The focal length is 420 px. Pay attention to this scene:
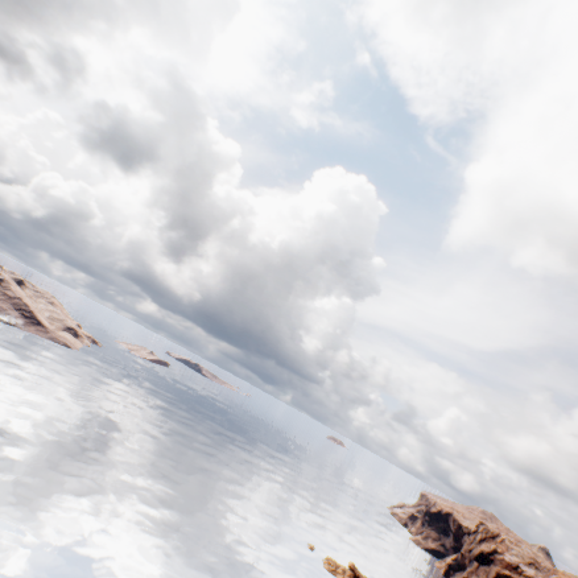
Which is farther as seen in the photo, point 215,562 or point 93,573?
point 215,562

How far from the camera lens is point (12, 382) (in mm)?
72452

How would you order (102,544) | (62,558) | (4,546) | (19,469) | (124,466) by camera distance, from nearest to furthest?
(4,546), (62,558), (102,544), (19,469), (124,466)

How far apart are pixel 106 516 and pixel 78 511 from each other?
3.20 m

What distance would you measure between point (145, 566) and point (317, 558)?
3549cm

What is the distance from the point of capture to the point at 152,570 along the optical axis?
4067 centimetres

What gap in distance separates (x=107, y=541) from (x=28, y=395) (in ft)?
129

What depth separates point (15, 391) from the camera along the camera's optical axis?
6890 centimetres

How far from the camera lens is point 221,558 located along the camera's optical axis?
5012cm

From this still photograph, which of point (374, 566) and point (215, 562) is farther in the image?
point (374, 566)

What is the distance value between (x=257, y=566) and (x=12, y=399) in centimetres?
4492

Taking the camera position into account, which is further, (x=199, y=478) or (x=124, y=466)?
(x=199, y=478)

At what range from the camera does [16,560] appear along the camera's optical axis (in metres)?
32.7

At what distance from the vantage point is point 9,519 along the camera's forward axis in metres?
37.0

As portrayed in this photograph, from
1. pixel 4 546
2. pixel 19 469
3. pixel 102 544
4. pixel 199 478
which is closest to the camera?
pixel 4 546

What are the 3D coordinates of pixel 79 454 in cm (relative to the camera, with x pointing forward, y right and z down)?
(5804, -2932, 2352)

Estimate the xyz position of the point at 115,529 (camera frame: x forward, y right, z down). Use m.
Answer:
(44.19, -18.61, 26.04)

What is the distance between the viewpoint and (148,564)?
41.4m

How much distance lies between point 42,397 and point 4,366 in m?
13.1

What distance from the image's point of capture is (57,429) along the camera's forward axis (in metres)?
62.5

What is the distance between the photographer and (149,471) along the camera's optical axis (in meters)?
65.2

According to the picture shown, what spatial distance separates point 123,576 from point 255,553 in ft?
77.9

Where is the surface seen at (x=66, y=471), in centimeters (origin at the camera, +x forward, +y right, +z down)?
(5121, -2755, 2290)
